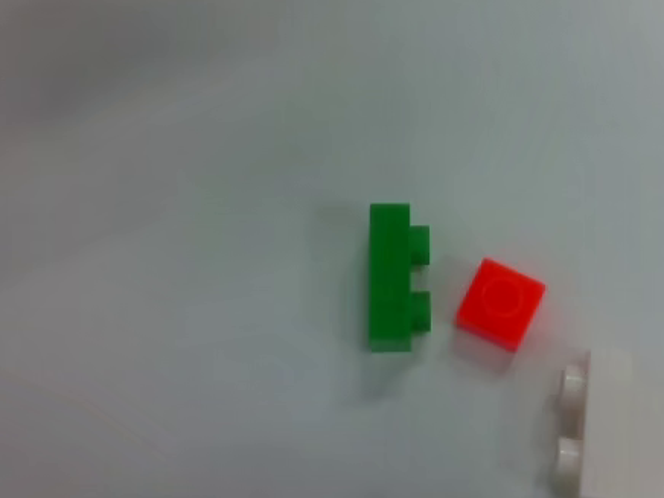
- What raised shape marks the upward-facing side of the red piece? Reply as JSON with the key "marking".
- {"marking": "circle"}
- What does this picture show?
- A few toy building bricks in green, red and white lie on a plain pale surface.
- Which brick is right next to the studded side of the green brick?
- The small red brick is next to the studded side of the green brick.
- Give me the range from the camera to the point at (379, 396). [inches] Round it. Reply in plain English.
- Seen from the camera, the point at (379, 396) lies at a depth of 8 in.
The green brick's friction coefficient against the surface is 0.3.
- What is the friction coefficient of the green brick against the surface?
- The green brick's friction coefficient against the surface is 0.3.
